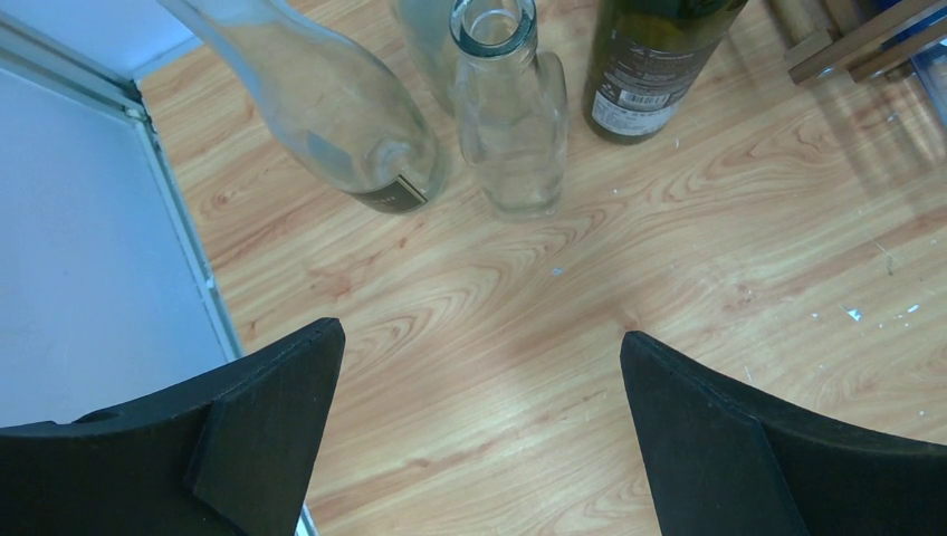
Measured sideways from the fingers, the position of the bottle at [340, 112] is 3.0 inches left.
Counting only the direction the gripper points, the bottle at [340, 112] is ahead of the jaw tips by 5.7 inches.
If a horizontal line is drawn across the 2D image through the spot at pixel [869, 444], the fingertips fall above it.
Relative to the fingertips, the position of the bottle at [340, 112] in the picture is higher.
